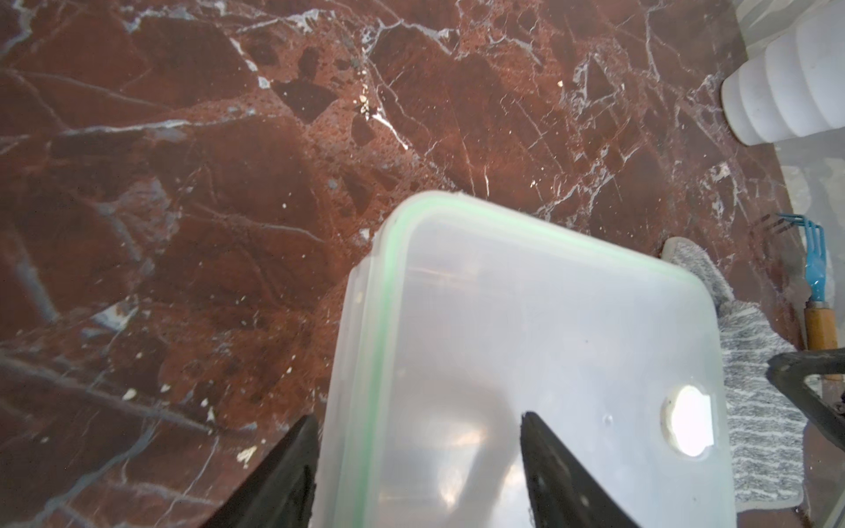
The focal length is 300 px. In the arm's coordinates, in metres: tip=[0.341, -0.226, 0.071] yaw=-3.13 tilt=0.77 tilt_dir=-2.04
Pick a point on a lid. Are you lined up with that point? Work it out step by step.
Lid: pixel (503, 316)
Spot straight below the gripper: (419, 429)
Error right in the picture ≈ 0.028 m
Error up in the picture ≈ 0.034 m
Picture right, in the arm's axes = (cos(yaw), sin(yaw)) = (cos(-3.13), sin(-3.13)) = (-1.000, -0.012)
Picture up, in the arm's axes = (-sin(yaw), cos(yaw)) = (0.012, -1.000)
Move = error right · picture right + error up · picture up = 0.028 · (-1.000, -0.012) + 0.034 · (0.012, -1.000) = (-0.028, -0.034) m
Target = tip + move = (0.341, -0.226) + (-0.028, -0.034) = (0.313, -0.260) m
Length of the move = √((-0.028)² + (-0.034)²) = 0.044 m
Lined up (within 0.02 m)? 0.044 ≥ 0.02, so no
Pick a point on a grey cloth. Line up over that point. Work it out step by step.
Grey cloth: pixel (767, 422)
Spot straight below the gripper: (419, 429)
Error right in the picture ≈ 0.384 m
Error up in the picture ≈ -0.057 m (measured parallel to the ground, though from here the point appears above the landing spot)
Picture right, in the arm's axes = (cos(yaw), sin(yaw)) = (cos(-3.13), sin(-3.13)) = (-1.000, -0.012)
Picture up, in the arm's axes = (-sin(yaw), cos(yaw)) = (0.012, -1.000)
Move = error right · picture right + error up · picture up = 0.384 · (-1.000, -0.012) + (-0.057) · (0.012, -1.000) = (-0.385, 0.052) m
Target = tip + move = (0.341, -0.226) + (-0.385, 0.052) = (-0.044, -0.174) m
Length of the move = √((-0.385)² + 0.052²) = 0.388 m
Already lined up (within 0.02 m)? 0.388 ≥ 0.02, so no
